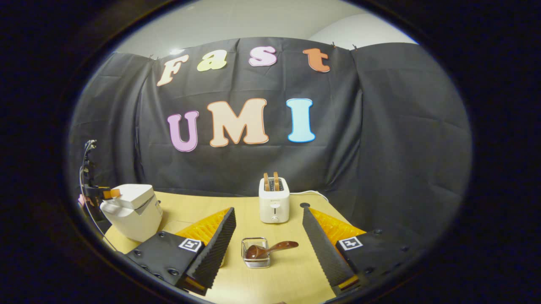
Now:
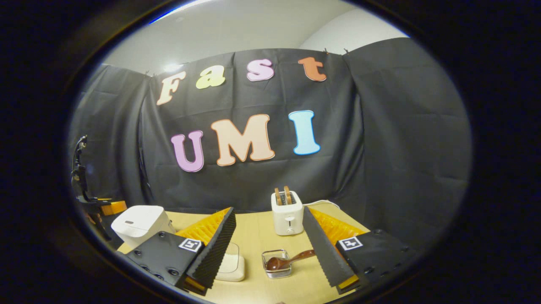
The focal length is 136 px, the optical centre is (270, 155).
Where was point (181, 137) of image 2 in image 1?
[178, 116]
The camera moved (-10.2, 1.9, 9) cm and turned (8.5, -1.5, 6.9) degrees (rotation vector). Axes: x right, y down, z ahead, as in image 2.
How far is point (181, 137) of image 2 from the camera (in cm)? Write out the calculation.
In image 1: (178, 116)
Lens distortion: too large to triangulate
Estimated depth ~ 69.3 cm
